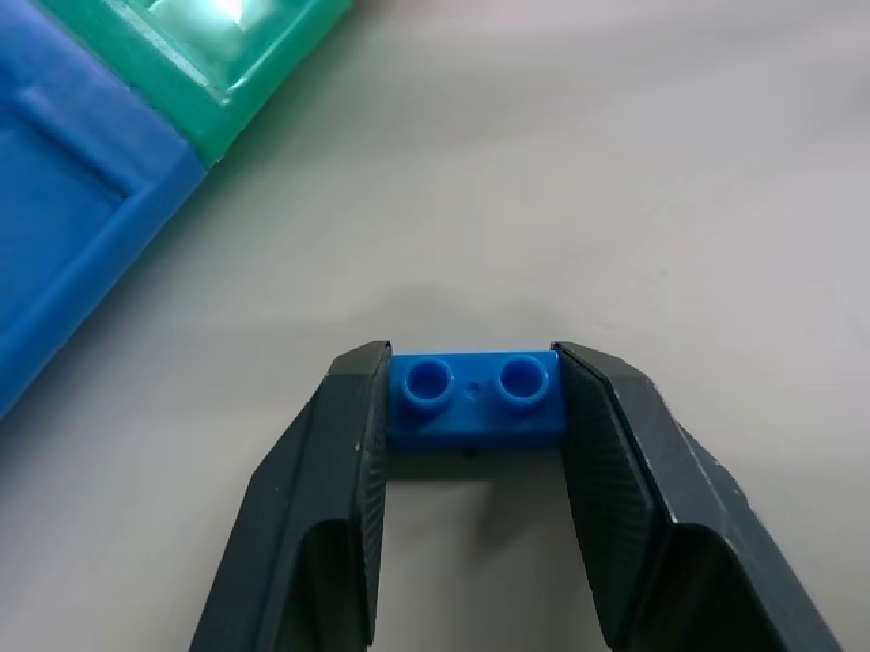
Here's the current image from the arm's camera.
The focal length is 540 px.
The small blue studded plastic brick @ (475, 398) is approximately 1.7cm in width.
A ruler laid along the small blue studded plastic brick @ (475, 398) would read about 3.2cm.
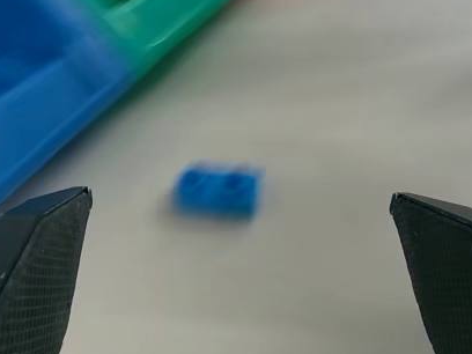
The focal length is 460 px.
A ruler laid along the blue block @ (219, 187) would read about 3.4cm.
